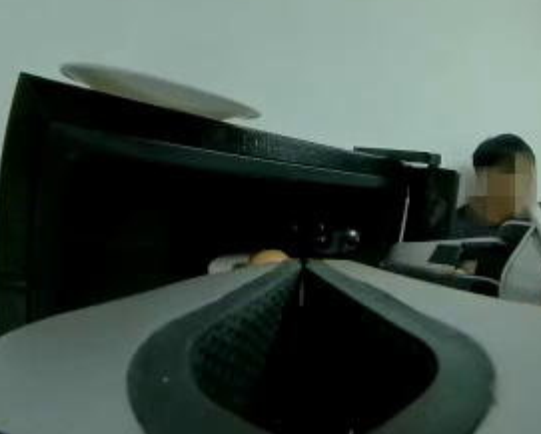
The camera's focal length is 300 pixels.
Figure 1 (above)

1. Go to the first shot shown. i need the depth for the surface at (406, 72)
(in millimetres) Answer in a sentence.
The z-distance from the camera to the surface at (406, 72) is 953 mm.
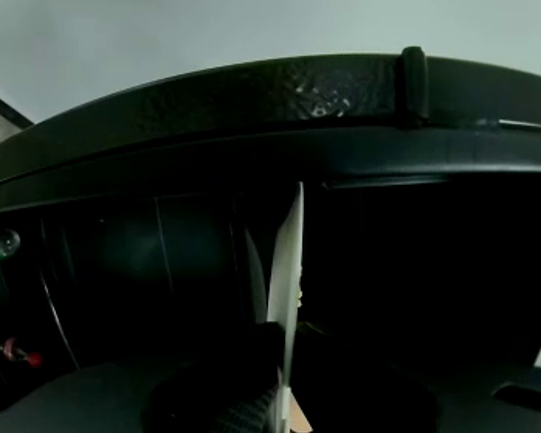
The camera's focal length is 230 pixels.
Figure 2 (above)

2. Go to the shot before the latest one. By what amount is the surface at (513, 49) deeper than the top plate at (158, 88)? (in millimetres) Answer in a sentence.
Compared with the top plate at (158, 88), the surface at (513, 49) is farther from the lens by 848 mm.
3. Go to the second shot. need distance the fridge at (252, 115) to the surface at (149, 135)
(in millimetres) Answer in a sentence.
Going straight from the fridge at (252, 115) to the surface at (149, 135) covers 37 mm.
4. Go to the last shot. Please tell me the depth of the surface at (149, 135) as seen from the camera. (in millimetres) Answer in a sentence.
By my estimate, the surface at (149, 135) is 75 mm from the camera.
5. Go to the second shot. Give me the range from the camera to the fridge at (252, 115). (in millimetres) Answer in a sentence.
The camera sees the fridge at (252, 115) at a depth of 68 mm.
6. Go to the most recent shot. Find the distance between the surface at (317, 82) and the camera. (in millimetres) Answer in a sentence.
Measured from the camera, the surface at (317, 82) is 62 mm away.
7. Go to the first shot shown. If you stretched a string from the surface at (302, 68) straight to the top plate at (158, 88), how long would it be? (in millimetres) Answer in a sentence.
distance from the surface at (302, 68) to the top plate at (158, 88) is roughly 867 mm
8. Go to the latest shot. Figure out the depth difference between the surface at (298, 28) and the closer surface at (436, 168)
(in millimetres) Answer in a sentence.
Behind the surface at (436, 168), at a greater camera distance, sits the surface at (298, 28), by 306 mm.
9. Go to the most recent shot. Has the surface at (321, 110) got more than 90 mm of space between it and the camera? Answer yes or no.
No
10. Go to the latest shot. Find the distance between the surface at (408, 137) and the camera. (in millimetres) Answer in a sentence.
In camera coordinates, the surface at (408, 137) has a depth of 62 mm.
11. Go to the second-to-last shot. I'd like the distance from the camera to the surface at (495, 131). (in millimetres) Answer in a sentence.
The photo places the surface at (495, 131) at a depth of 1095 mm.
